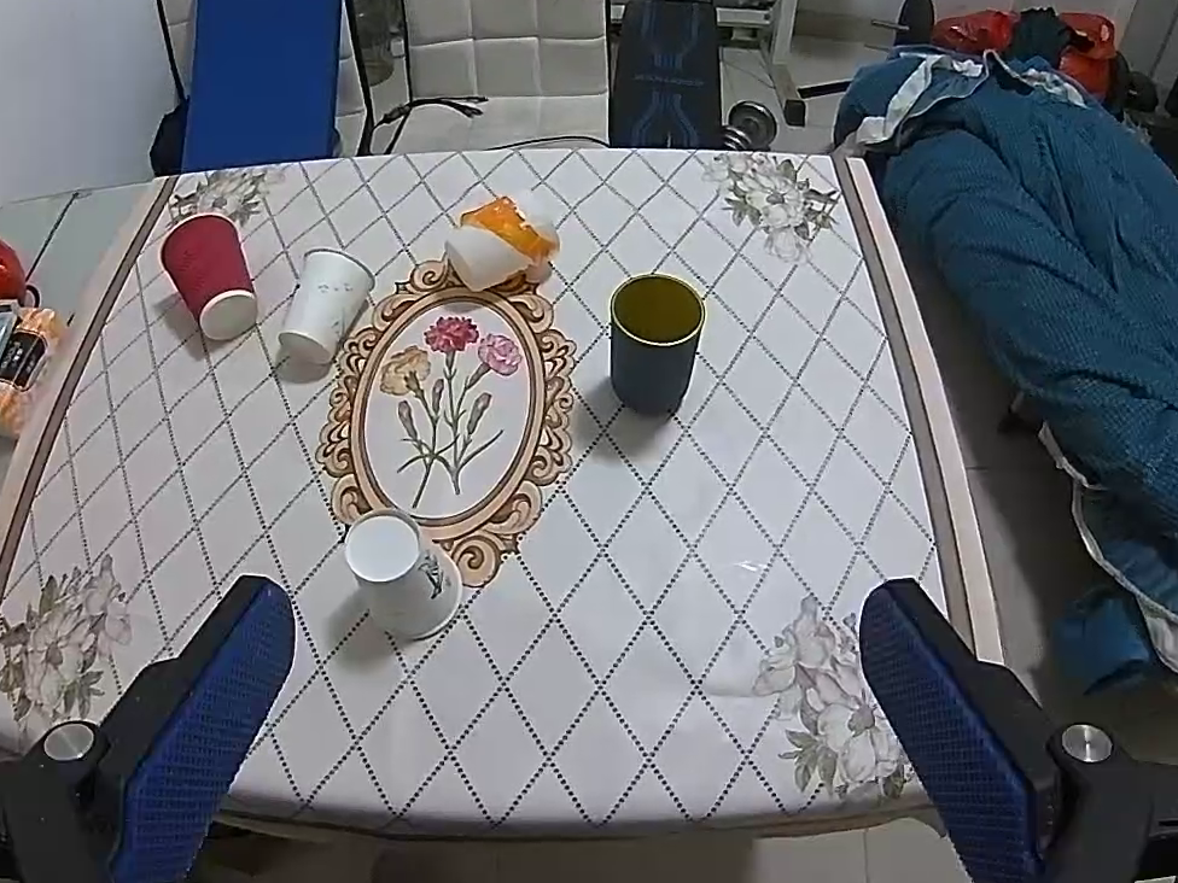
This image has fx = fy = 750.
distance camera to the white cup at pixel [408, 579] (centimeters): 46.0
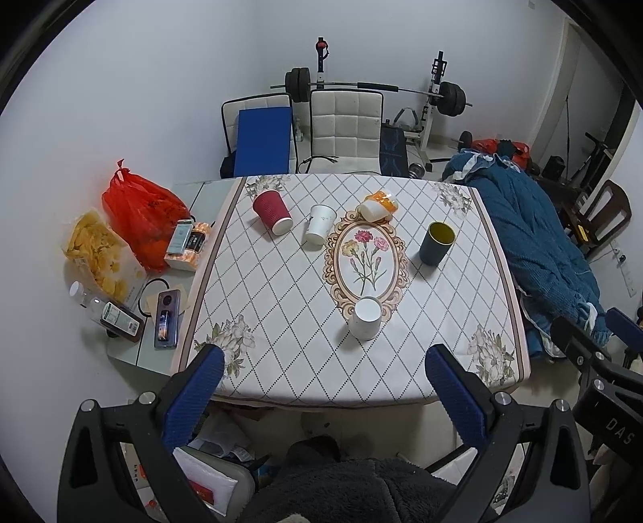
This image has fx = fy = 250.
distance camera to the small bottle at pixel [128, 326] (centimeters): 46.8
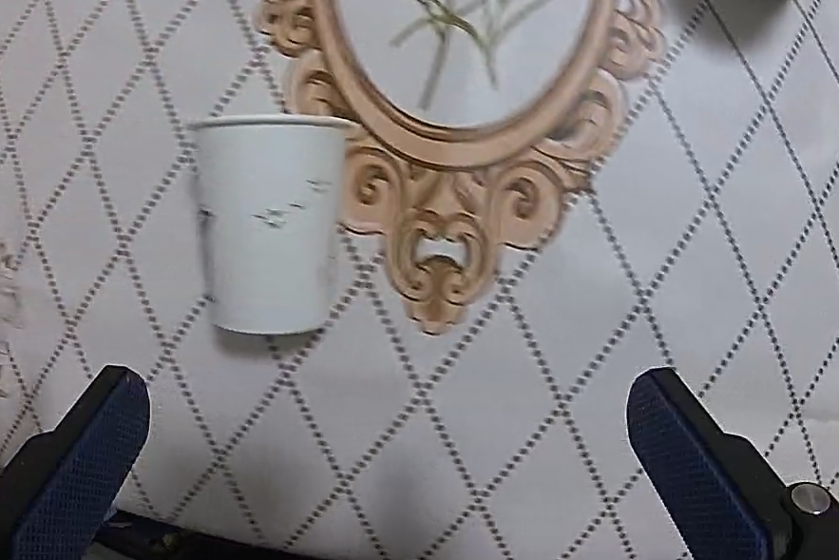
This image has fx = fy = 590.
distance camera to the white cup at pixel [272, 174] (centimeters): 22.6
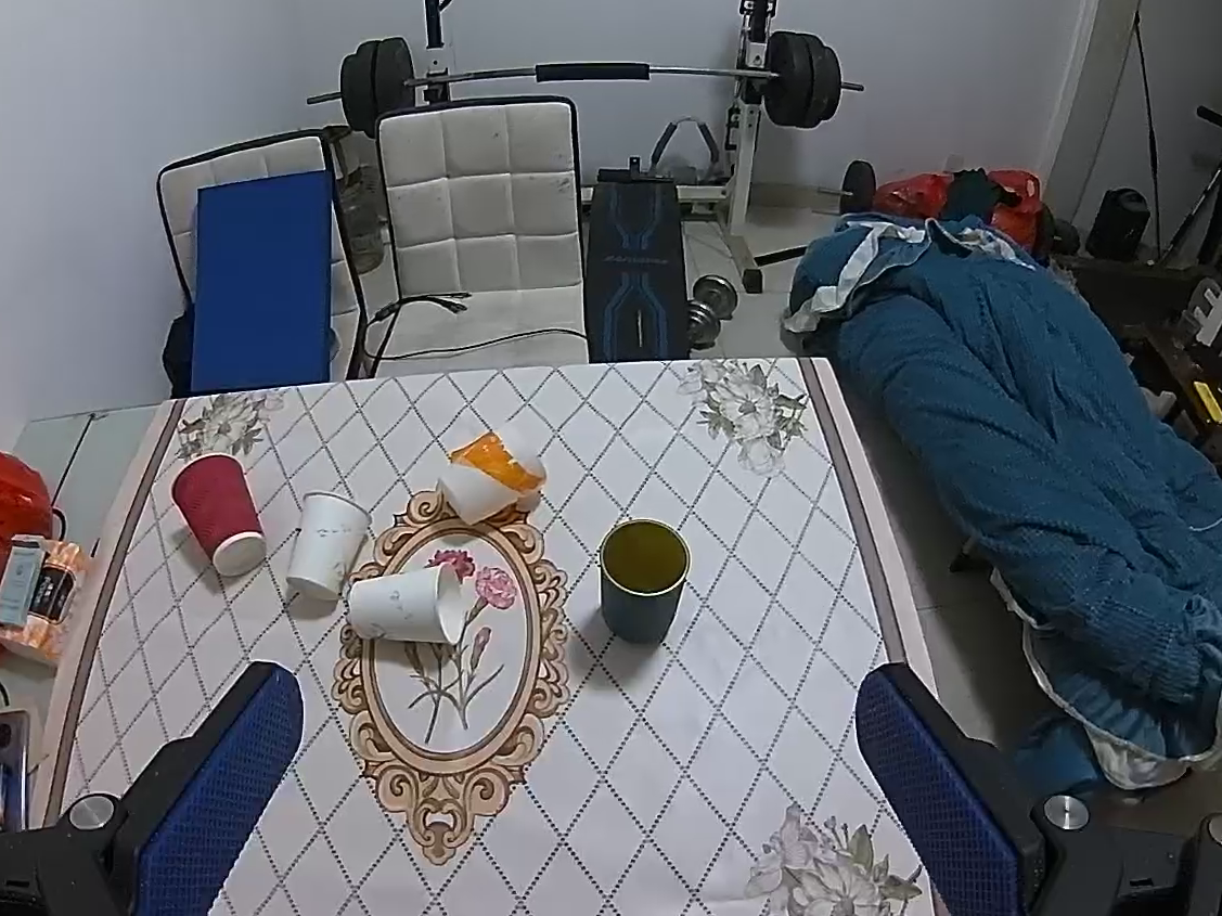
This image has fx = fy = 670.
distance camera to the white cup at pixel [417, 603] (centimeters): 54.8
